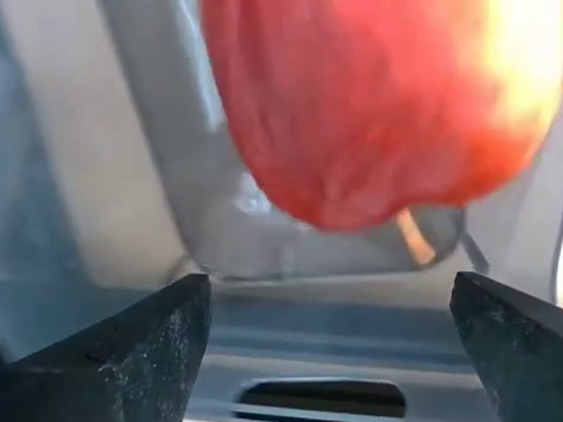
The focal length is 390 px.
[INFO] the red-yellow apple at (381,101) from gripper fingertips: 0.05 metres.
